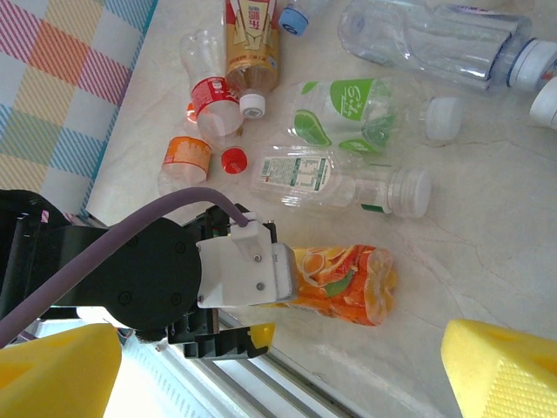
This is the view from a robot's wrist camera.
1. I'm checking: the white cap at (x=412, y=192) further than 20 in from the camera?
nope
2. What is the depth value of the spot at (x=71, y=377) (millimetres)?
73 mm, roughly.
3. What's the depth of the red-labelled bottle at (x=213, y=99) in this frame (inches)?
16.5 in, roughly.
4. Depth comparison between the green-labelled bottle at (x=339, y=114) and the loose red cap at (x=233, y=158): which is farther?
That would be the loose red cap.
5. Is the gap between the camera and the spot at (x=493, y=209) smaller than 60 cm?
yep
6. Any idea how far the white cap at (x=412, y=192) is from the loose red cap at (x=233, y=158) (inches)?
Estimated: 8.2 in.
